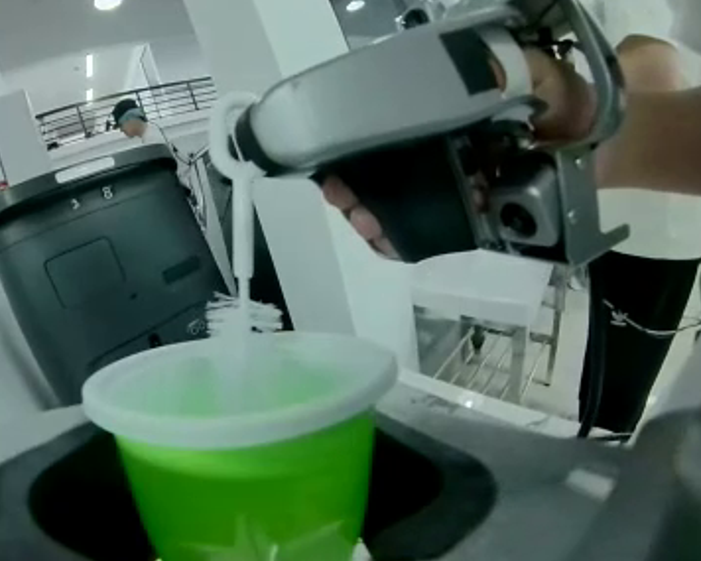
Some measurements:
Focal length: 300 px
camera depth of the spot at pixel (215, 201) (cm): 99.9
deeper of the spot at pixel (40, 117) and the spot at pixel (314, 28): spot at pixel (40, 117)
the spot at pixel (63, 201) distance to camera (cm): 41.1
camera-to-spot at pixel (2, 36) distance (cm): 142.1
camera-to-spot at pixel (34, 22) distance (cm): 168.5
the spot at pixel (40, 117) / the spot at pixel (63, 201) distance (cm): 505.2
camera depth of the spot at pixel (422, 77) (cm): 7.7
